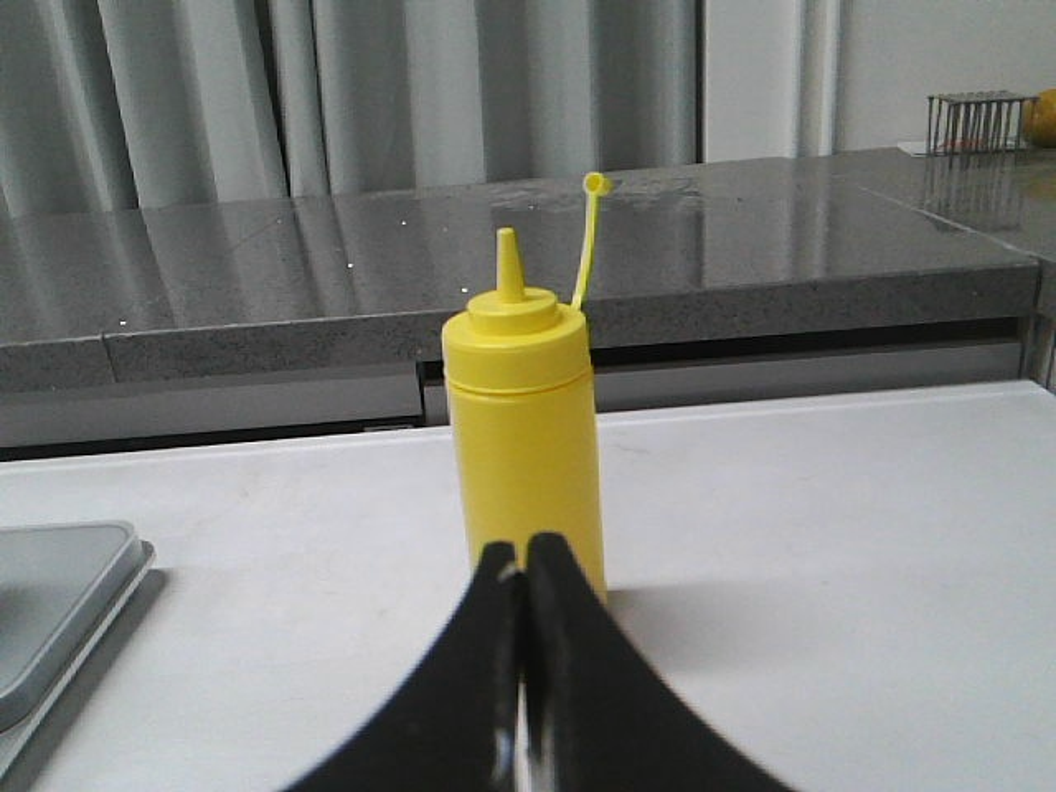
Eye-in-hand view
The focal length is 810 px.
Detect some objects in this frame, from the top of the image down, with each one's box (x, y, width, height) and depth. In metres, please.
orange fruit: [1023, 89, 33, 58]; 0.994 m
black wire basket: [926, 91, 110, 64]; 1.011 m
yellow squeeze bottle: [442, 173, 170, 426]; 0.314 m
gray tray: [0, 523, 153, 254]; 0.417 m

